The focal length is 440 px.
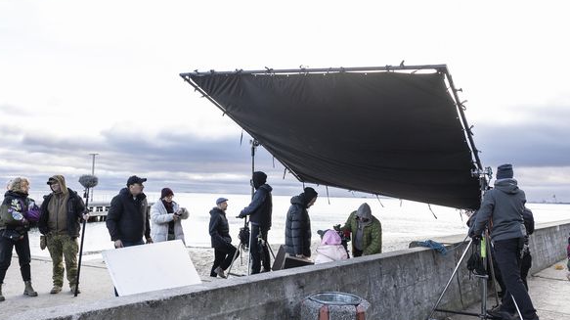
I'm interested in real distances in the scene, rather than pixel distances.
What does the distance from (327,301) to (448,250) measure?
372 centimetres

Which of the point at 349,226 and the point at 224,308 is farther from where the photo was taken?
the point at 349,226

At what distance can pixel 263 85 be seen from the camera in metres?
5.36

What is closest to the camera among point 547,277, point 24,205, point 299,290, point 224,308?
point 224,308

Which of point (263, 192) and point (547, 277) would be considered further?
point (547, 277)

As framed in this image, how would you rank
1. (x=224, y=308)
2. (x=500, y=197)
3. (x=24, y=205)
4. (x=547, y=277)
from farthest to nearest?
(x=547, y=277)
(x=24, y=205)
(x=500, y=197)
(x=224, y=308)

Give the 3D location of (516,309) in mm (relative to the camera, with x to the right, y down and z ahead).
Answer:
(2939, 1899, 5714)

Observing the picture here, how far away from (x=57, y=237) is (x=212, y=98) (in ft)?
11.6

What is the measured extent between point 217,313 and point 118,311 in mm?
835

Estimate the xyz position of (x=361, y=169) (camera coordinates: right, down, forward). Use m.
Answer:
(1.17, 0.15, 6.90)

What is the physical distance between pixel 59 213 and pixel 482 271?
6393 millimetres

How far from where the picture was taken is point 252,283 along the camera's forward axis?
146 inches

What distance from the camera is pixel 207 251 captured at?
15801mm

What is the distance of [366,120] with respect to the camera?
5.43m

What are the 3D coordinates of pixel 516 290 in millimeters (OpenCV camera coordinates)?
(2849, 1601, 5545)

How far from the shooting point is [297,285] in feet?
13.6

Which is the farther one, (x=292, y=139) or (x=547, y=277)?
(x=547, y=277)

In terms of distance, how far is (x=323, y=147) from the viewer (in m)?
6.54

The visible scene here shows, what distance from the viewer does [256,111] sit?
19.8 feet

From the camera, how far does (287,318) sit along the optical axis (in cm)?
400

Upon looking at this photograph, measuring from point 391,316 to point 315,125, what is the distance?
8.36 feet

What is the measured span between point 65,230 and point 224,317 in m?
4.74

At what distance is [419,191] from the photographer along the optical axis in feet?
23.7
